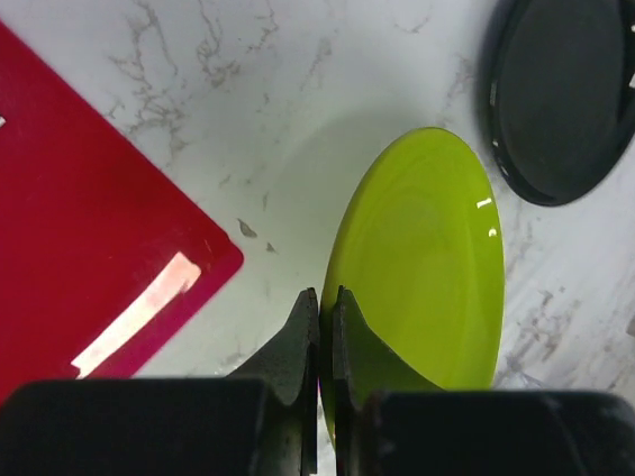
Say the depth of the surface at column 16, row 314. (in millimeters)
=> The depth is 172 mm.
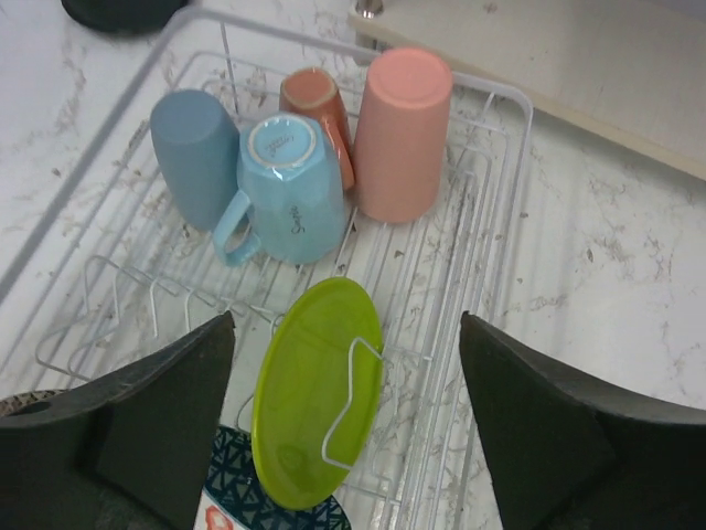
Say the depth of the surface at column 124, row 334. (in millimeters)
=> The depth is 370 mm.
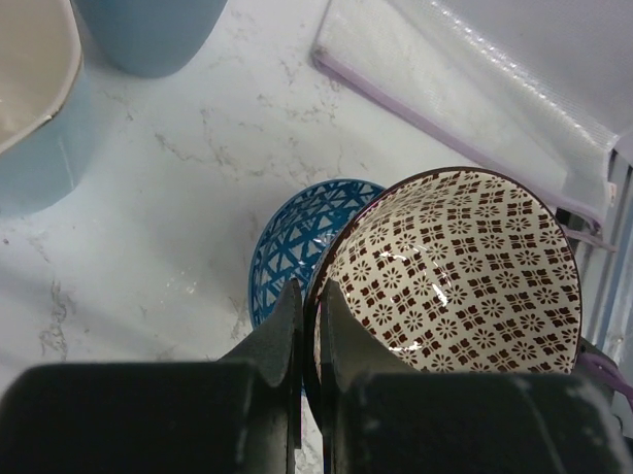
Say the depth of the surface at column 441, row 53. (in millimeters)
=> The depth is 335 mm.
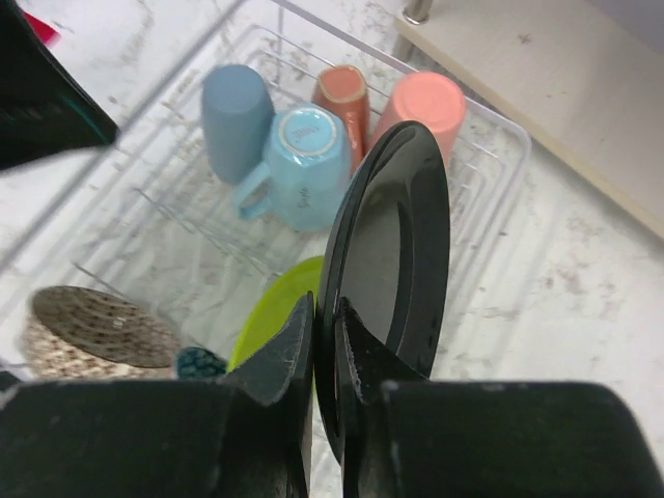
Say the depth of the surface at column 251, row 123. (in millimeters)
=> The depth is 344 mm.
